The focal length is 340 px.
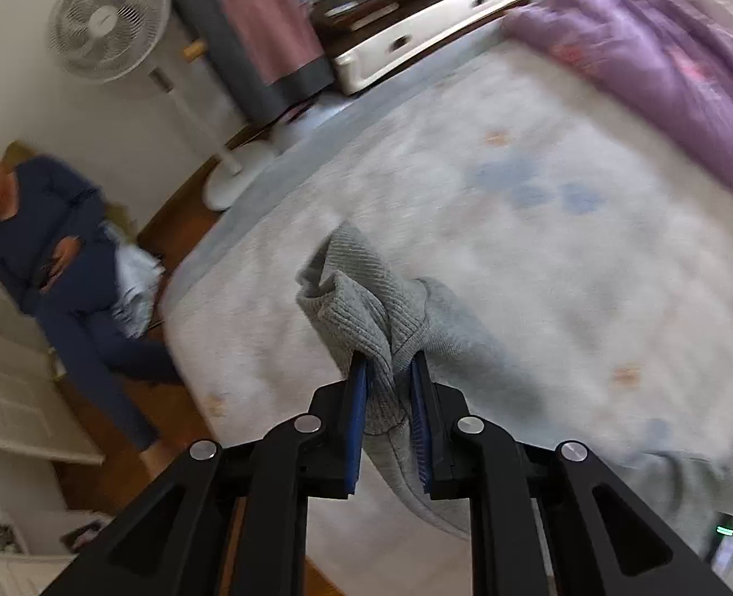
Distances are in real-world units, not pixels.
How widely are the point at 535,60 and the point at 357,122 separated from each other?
0.394 meters

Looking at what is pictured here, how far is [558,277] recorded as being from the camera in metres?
0.384

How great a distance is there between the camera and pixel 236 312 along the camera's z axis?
0.498m

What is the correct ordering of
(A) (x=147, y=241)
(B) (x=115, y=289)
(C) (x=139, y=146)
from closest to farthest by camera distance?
(B) (x=115, y=289), (C) (x=139, y=146), (A) (x=147, y=241)

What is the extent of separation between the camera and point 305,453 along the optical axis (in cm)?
7.4

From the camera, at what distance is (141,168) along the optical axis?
1216 millimetres

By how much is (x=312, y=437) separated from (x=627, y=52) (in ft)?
2.470

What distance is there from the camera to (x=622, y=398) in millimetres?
315

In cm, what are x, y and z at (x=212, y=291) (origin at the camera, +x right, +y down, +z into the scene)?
(-25.5, -0.7, 52.6)

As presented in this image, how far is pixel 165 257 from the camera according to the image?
140.5 cm

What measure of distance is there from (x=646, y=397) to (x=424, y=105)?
22.37 inches

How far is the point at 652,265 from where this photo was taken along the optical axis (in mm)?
348

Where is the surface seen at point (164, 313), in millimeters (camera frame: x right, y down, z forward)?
(-371, 33, 551)

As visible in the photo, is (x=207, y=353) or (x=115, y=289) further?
(x=115, y=289)

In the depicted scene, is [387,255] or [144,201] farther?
[144,201]

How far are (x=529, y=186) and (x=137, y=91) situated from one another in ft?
4.599

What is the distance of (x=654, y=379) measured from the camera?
307 millimetres
